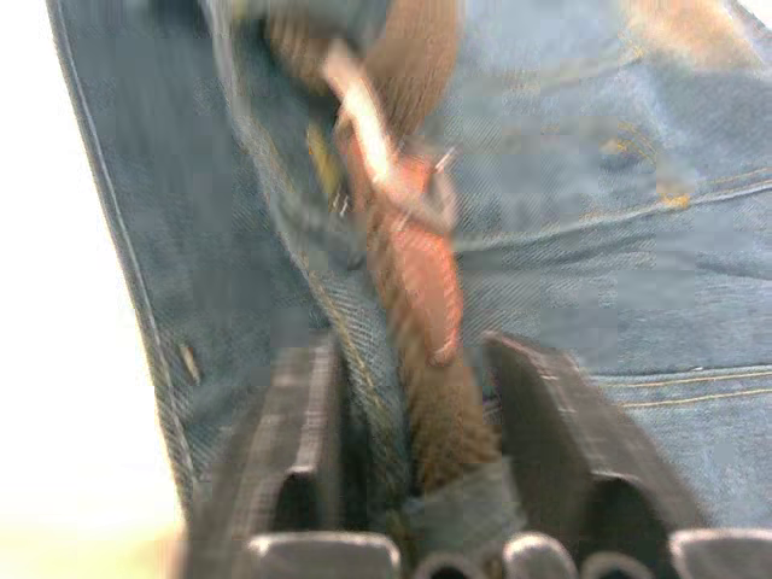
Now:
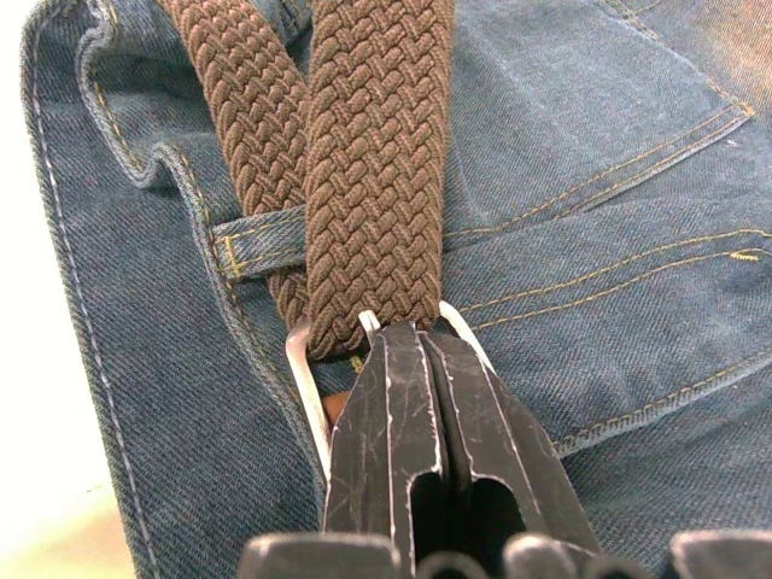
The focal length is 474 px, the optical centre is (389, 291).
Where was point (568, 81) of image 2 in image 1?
[498, 1]
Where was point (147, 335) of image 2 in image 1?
moved
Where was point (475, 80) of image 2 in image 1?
out of view
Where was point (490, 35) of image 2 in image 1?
out of view
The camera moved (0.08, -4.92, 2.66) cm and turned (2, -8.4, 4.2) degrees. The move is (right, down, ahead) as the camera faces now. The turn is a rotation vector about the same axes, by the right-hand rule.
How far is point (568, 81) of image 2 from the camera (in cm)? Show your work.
Same point in image 1: (498, 1)
Lens distortion: small
Corrected for the turn = (498, 1) rotated by (-2, 8.4, -4.2) degrees = (549, 2)
Parallax in y = 2 − 81 = -79 px
Pixels from centre = 2 − 291 = -289 px
Depth = (focal length × move down − pixels from centre × move ahead) / parallax = (474 × (-4.92) − (-289) × 2.66) / (-79) = (-2332.08 − (-768.74)) / (-79) = -1563.34 / (-79) = 19.8 cm
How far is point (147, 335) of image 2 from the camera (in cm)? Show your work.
Same point in image 1: it moved, so can't triangulate
Depth by eye ≈ 11.0 cm
